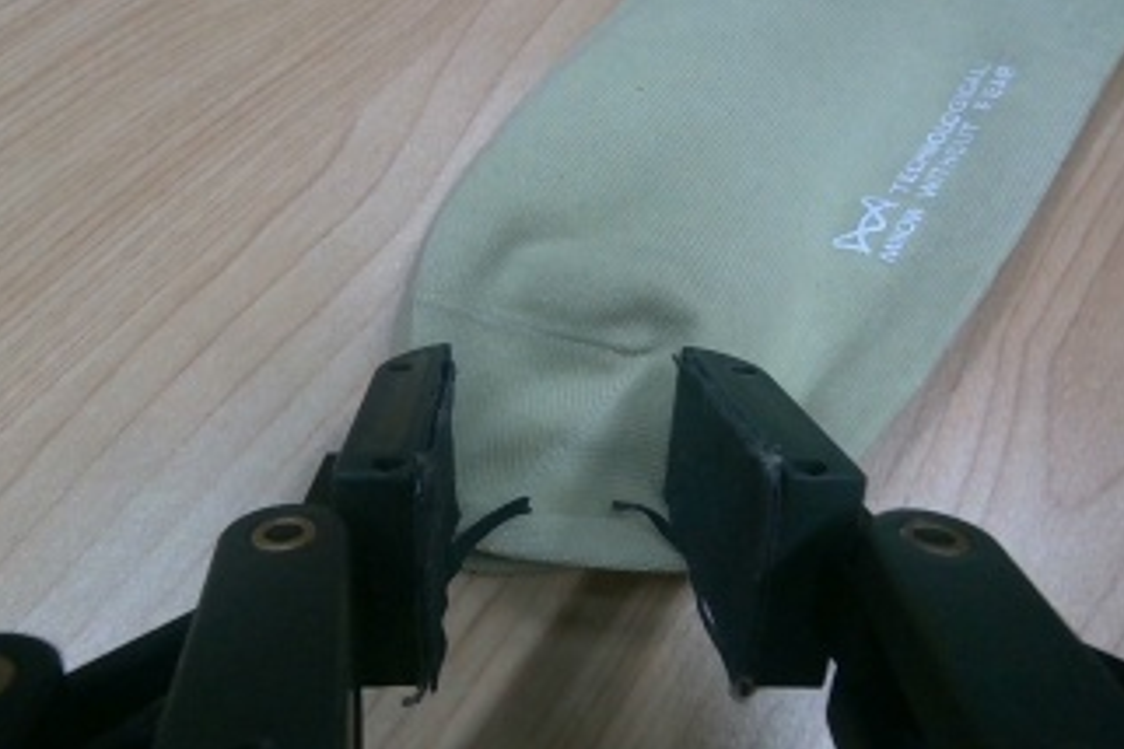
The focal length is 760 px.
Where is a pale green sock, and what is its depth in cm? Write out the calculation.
Position in the image: (754, 190)
Endpoints: (560, 69), (950, 336)
Apparent span = √((950 - 560)² + (336 - 69)²) = 473 px
Real span ≈ 7.5 cm
Distance = focal length × real span / apparent span = 760 × 7.5 / 473 = 12.1 cm
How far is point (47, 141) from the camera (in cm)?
14.1
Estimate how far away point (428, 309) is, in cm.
10.8
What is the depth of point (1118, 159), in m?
0.134
